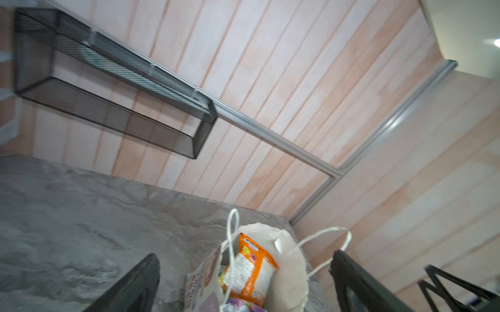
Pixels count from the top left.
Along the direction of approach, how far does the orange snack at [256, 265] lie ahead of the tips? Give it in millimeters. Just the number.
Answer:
177
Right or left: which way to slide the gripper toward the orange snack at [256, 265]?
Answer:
right
